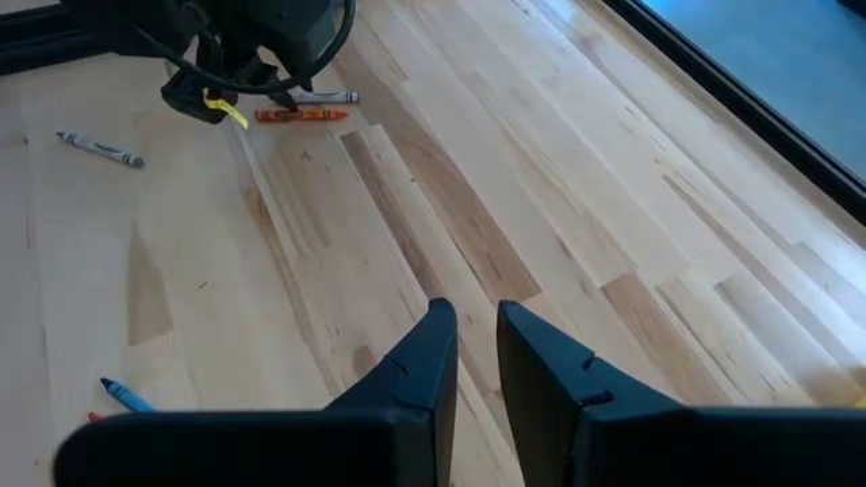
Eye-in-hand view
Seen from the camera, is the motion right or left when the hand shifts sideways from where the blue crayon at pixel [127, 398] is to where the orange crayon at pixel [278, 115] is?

right

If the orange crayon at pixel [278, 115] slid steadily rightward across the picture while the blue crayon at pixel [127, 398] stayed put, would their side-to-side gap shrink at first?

no

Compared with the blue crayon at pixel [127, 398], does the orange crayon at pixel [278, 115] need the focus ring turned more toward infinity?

yes

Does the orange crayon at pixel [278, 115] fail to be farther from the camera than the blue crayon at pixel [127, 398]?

no

